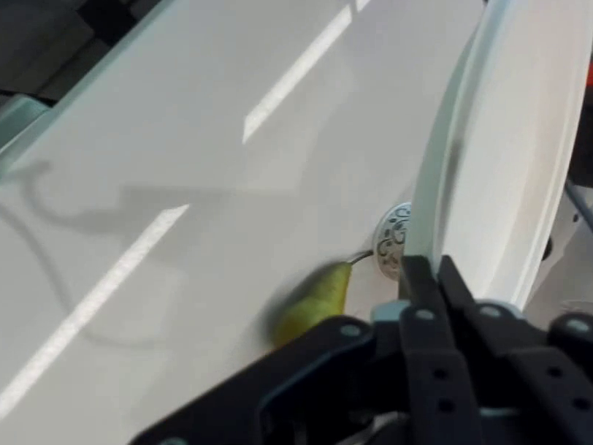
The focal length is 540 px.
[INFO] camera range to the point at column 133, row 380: 44 centimetres
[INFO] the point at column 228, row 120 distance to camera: 43 centimetres
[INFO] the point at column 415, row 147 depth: 55 centimetres
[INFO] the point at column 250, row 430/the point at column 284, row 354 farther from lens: the point at column 284, row 354
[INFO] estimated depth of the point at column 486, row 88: 15 centimetres
